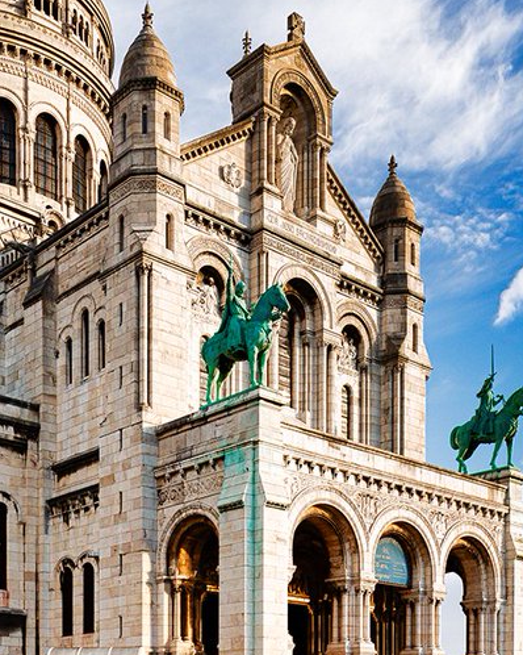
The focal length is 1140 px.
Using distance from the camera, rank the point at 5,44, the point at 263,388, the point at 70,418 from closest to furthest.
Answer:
the point at 263,388 < the point at 70,418 < the point at 5,44

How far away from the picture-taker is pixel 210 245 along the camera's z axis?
121ft

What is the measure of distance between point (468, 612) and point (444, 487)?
5421 mm

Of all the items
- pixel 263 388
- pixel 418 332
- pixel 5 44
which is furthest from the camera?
pixel 5 44

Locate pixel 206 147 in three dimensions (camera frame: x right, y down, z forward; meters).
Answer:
(-1.78, -5.92, 37.23)

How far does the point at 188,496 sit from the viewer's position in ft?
104

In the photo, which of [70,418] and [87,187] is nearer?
[70,418]

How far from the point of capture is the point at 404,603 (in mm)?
36398

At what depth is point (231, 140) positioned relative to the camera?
38463mm

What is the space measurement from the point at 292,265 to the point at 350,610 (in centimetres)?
1205

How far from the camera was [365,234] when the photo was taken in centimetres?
4410

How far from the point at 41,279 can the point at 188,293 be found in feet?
21.7

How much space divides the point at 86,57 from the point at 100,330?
82.4 feet

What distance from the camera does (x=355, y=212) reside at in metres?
43.9

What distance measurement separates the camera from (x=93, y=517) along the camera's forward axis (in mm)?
35149

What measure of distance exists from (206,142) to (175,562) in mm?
13307

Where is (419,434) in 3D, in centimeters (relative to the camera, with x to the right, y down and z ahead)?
(573, 382, 4334)

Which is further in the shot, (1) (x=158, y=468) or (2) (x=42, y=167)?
(2) (x=42, y=167)

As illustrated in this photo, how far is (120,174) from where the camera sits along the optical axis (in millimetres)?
34647

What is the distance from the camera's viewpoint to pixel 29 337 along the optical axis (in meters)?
39.0

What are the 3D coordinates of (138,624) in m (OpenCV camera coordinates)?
(-3.42, 8.06, 32.24)

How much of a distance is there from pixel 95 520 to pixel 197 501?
5201 millimetres

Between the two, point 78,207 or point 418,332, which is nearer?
point 418,332
